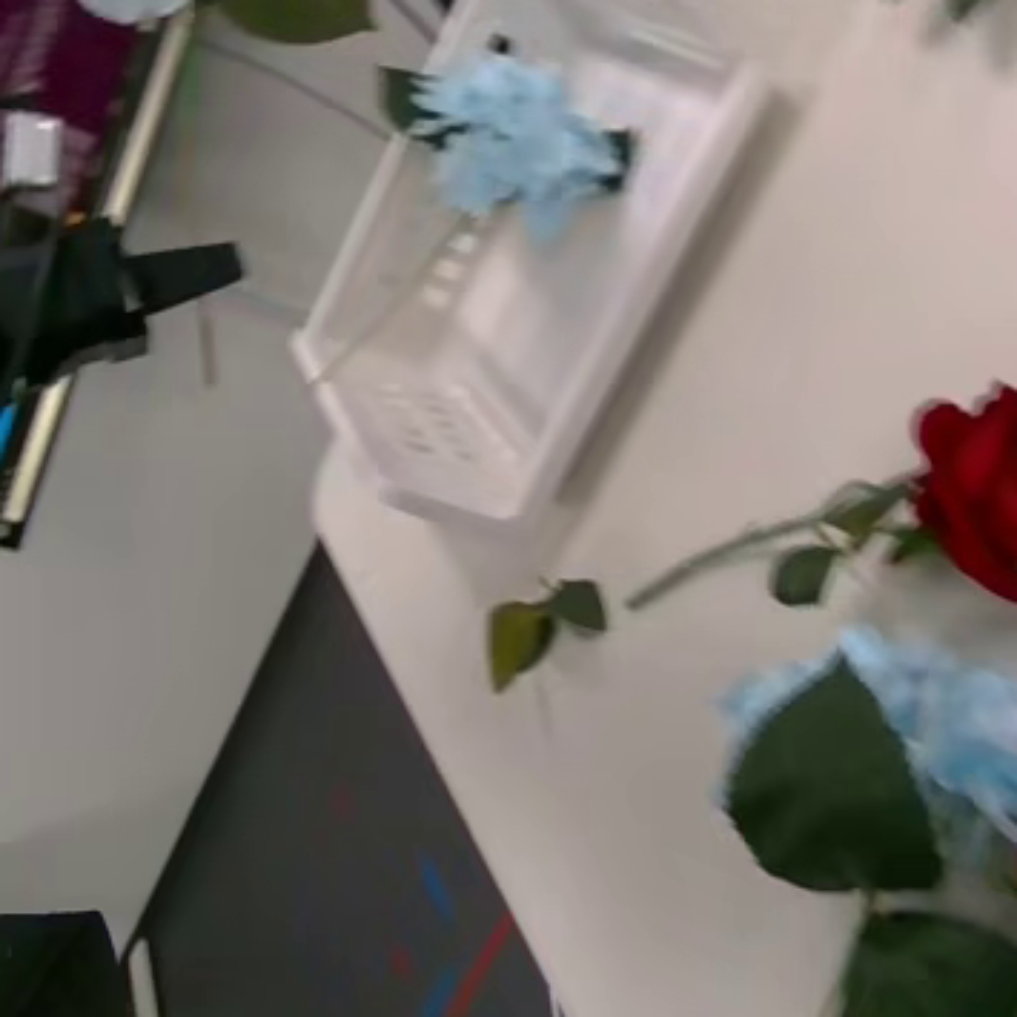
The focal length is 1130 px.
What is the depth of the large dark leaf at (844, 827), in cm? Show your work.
Real size ≈ 7.4 cm
Edge pixels: (776, 716), (883, 890)
Apparent size = √((883 - 776)² + (890 - 716)²) = 204 px
Distance from the camera = focal length × real size / apparent size = 1130 × 7.4 / 204 = 41.0 cm
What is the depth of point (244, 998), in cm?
250.8
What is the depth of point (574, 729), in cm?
67.5
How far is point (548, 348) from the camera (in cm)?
80.2
